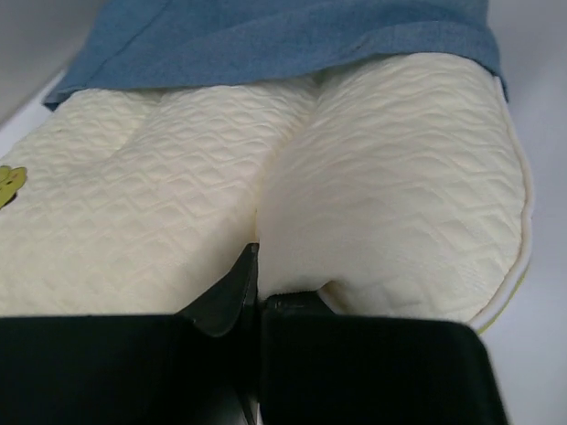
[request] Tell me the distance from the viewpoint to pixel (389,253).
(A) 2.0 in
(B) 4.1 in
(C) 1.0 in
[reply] (B) 4.1 in
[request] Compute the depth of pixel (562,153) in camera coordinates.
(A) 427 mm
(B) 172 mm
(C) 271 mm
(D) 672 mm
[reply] (A) 427 mm
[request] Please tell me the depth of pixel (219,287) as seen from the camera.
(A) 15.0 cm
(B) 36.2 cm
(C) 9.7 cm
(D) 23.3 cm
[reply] (C) 9.7 cm
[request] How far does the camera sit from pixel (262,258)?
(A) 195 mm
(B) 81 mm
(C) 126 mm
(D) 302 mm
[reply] (C) 126 mm
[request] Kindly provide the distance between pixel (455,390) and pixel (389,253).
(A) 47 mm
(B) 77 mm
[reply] (B) 77 mm
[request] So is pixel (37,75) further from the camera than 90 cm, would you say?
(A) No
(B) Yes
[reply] (A) No
